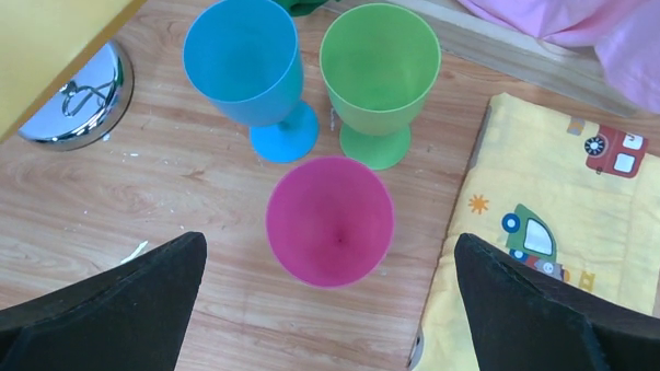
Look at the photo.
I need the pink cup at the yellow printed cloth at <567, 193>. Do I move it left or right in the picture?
right

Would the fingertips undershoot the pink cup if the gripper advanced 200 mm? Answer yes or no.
no

